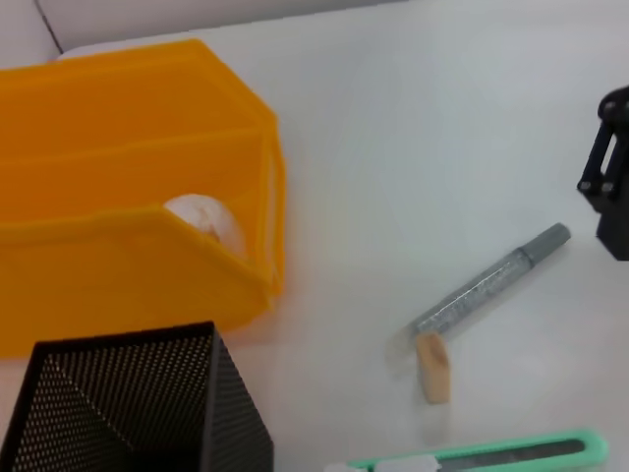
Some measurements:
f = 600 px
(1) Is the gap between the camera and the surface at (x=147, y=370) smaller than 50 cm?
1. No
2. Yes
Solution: 2.
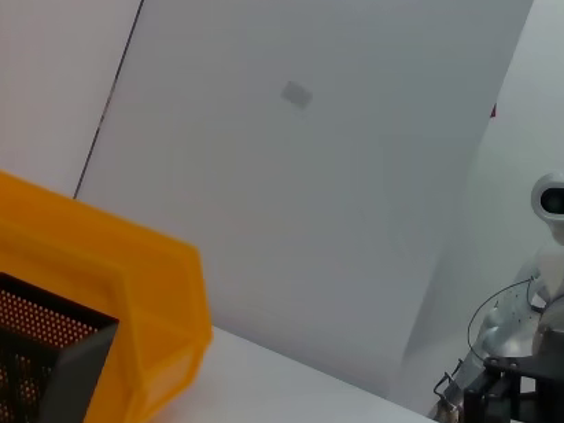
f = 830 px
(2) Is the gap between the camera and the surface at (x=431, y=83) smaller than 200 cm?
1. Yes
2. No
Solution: 1.
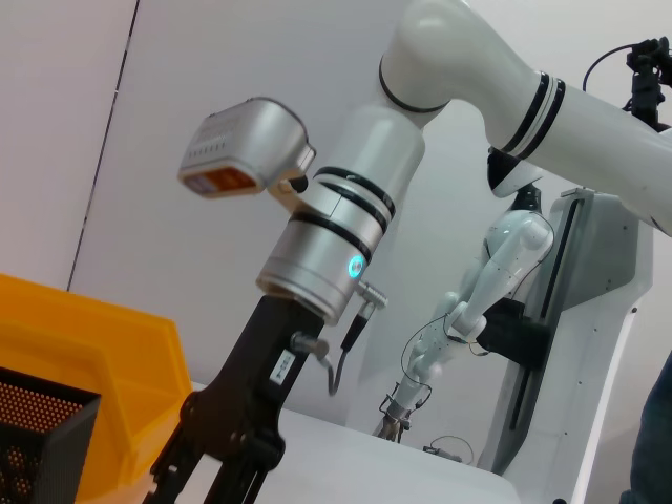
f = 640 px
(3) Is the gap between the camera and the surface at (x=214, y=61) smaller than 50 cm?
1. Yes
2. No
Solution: 2.
